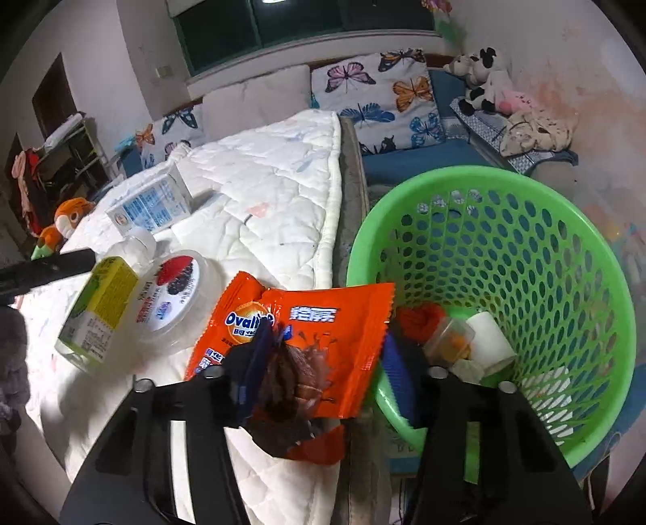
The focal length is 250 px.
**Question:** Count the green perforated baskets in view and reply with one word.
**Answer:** One

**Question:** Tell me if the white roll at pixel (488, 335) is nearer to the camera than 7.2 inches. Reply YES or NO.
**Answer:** NO

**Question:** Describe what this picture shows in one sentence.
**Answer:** A black gripper is at an orange Ovaltine packet above a bed with a white quilted cover and several containers on it, beside a green perforated basket holding a few items.

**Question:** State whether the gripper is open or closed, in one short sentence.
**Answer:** The gripper is open.

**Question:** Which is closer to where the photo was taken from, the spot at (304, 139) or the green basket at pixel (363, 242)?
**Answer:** the green basket at pixel (363, 242)

